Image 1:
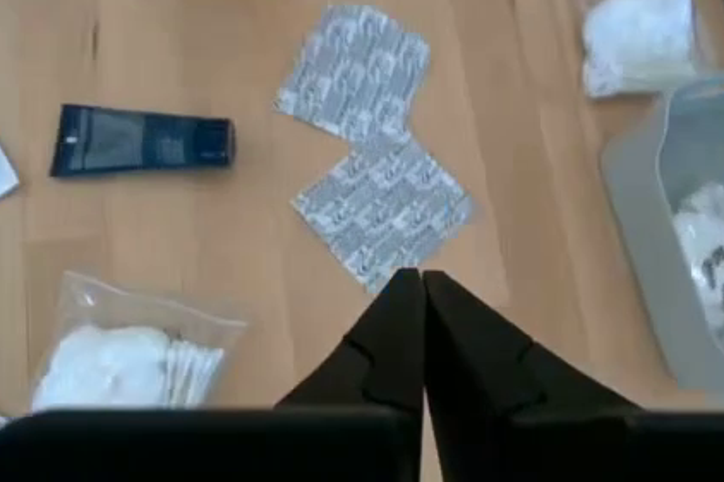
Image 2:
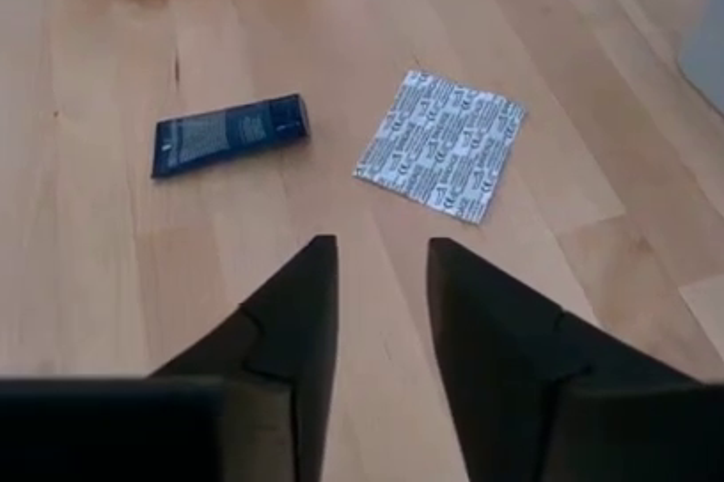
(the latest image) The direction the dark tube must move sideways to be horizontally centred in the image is right.
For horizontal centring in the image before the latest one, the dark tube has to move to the right.
